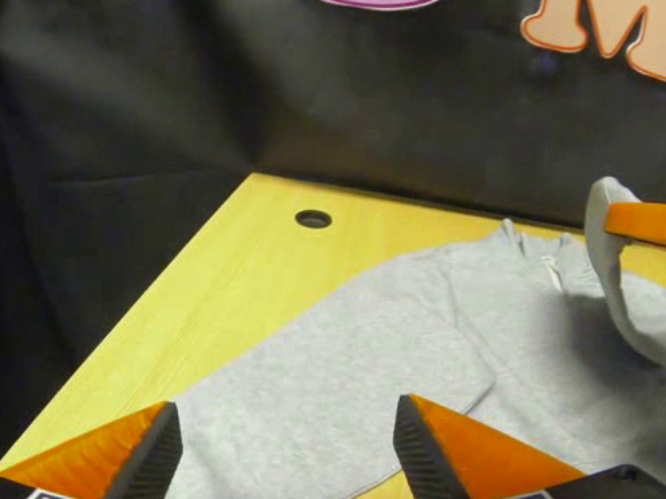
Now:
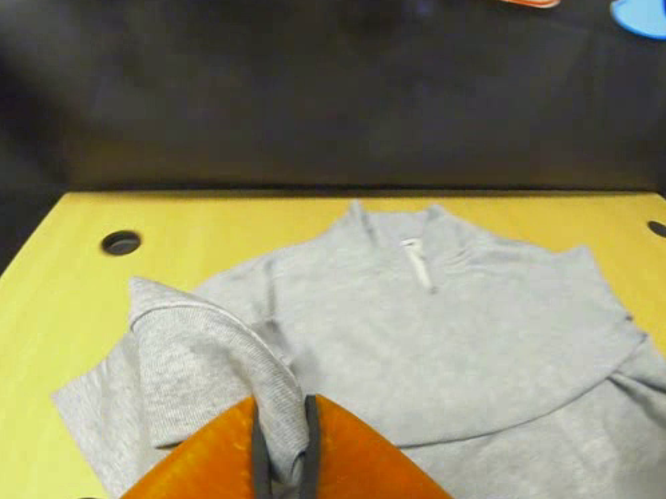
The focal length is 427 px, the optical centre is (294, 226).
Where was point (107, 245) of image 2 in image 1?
[300, 219]
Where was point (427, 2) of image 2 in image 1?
[584, 65]
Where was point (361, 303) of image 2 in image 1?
[512, 292]
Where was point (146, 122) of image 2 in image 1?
[351, 125]
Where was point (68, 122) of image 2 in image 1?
[281, 112]
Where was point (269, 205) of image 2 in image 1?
[436, 212]
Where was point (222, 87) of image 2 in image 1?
[422, 109]
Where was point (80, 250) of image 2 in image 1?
[277, 219]
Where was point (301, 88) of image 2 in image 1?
[482, 121]
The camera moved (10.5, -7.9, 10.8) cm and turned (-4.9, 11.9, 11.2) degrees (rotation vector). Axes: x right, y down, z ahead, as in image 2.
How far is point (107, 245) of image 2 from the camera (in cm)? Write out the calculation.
Match in image 1: (300, 219)
Lens distortion: too large to triangulate
Depth ≈ 47.9 cm
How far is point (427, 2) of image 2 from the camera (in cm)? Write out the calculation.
Match in image 1: (584, 65)
Lens distortion: too large to triangulate
Depth ≈ 42.0 cm
